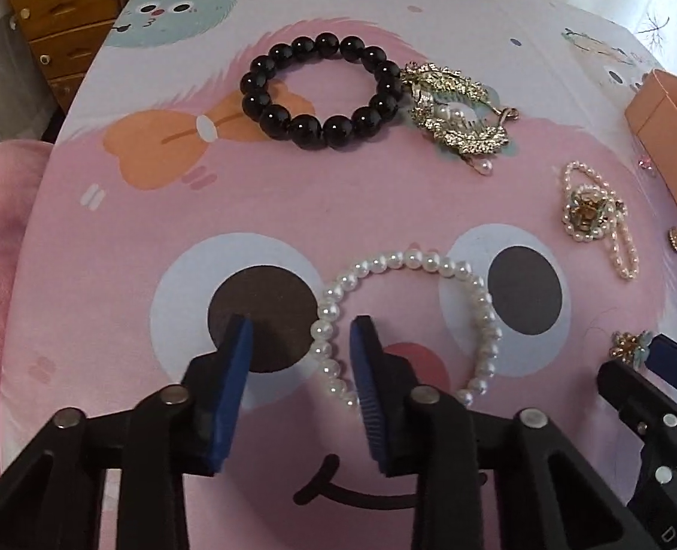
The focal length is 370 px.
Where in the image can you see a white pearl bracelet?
[407,316]

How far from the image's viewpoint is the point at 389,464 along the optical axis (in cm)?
7.1

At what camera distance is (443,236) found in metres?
0.157

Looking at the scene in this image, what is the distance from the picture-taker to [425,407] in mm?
78

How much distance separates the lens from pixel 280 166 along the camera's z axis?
163mm

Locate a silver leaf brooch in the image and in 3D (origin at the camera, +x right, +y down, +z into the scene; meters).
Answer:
[458,112], at (0.069, -0.088, 0.184)

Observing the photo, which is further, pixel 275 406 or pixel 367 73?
pixel 367 73

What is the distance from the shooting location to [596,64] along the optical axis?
25.5 cm

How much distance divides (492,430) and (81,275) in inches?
6.36

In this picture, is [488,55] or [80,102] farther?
[488,55]

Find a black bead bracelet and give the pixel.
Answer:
[321, 91]

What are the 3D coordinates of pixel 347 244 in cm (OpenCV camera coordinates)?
(0.4, -1.3, 15.1)

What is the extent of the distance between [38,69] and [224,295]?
125.9 cm

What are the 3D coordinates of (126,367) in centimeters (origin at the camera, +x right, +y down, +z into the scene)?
(-8.0, 3.8, 12.2)

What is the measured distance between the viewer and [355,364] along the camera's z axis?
0.379ft

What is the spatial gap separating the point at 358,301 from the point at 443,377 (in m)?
0.045

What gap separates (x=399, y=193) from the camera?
0.538 feet

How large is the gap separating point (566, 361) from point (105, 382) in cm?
19.2

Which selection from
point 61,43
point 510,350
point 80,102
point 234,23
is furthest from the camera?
point 61,43

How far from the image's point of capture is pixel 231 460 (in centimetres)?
11.4
